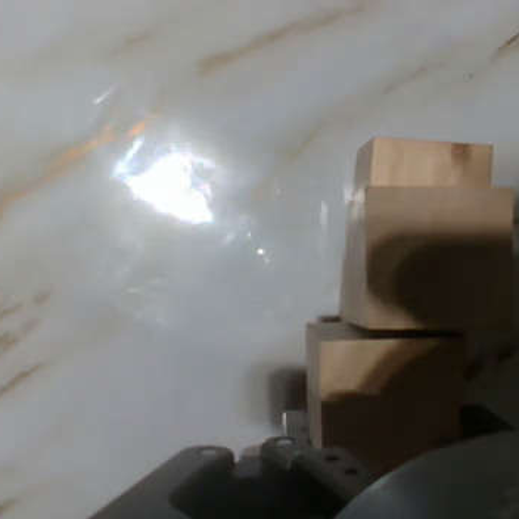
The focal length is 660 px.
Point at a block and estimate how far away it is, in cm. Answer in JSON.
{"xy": [428, 248], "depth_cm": 21.9}
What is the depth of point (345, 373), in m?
0.212
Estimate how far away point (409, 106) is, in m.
0.314
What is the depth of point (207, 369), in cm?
32.3
